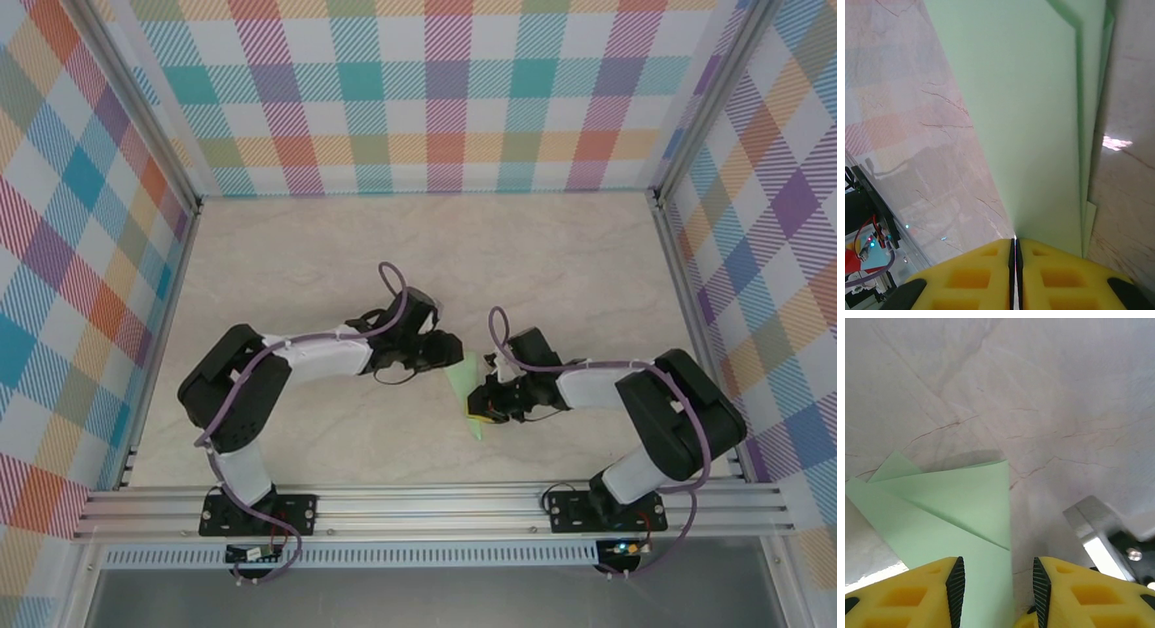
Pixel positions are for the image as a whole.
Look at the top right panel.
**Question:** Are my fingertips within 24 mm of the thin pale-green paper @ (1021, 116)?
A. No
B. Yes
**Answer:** A.

